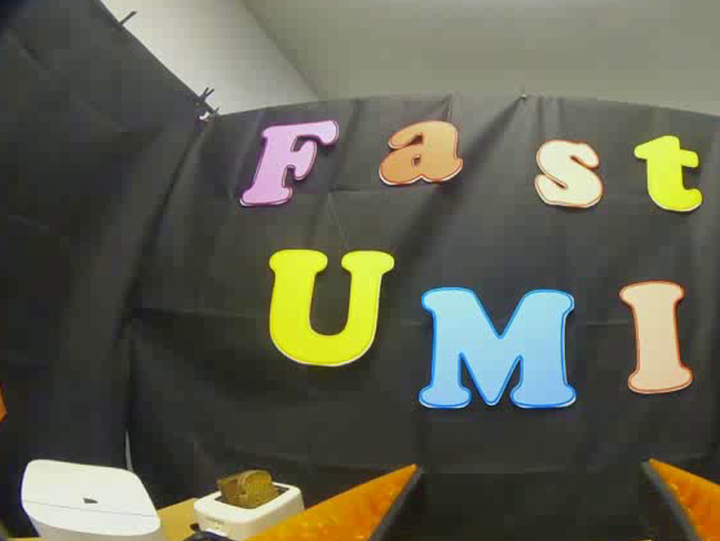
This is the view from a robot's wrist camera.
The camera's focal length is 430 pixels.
[request] What distance is the point at (469,339) from the camera at, in centimetres?
[reply] 92.5
[request] Depth ordering question: the point at (683,329) in front of the point at (353,92) relative to the camera?
[reply] Yes.
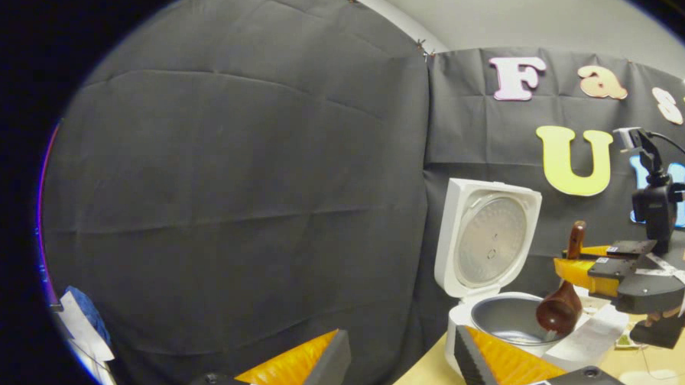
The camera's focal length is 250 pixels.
[request] What distance is the wooden spoon at (564,295) from the camera at, in centimetres?
[reply] 23.6
[request] Depth ordering question: the point at (351,239) in front of the point at (242,163) relative to the camera?
[reply] No.
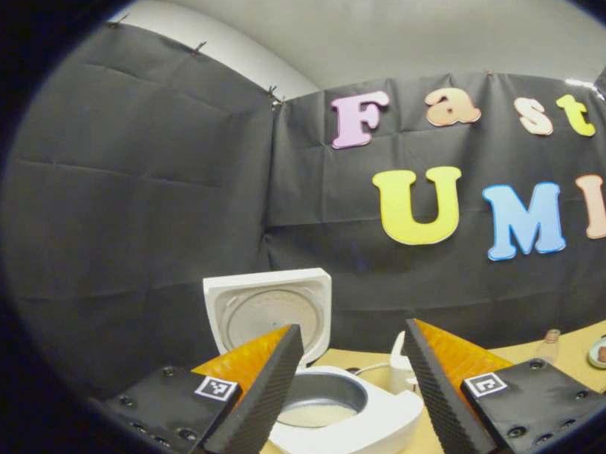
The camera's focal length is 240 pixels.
[request] What distance is the point at (171,302) from the camera at, in centimetres?
[reply] 73.1
[request] Depth ordering question: the point at (279,379) in front of the point at (304,334) relative to the camera?
[reply] Yes.
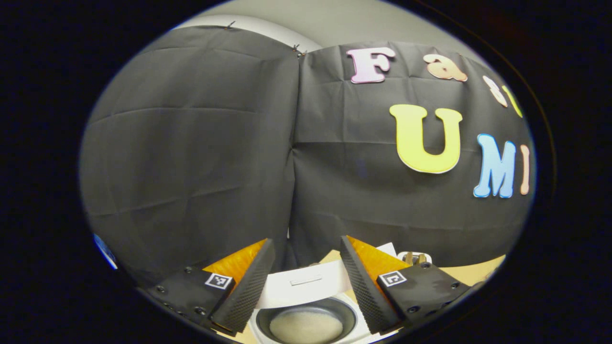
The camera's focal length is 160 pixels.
[request] What distance is the point at (181,183) from the camera at, in centimetres?
[reply] 45.7
[request] Depth ordering question: the point at (304,96) in front of the point at (391,206) relative to the camera?
[reply] No.
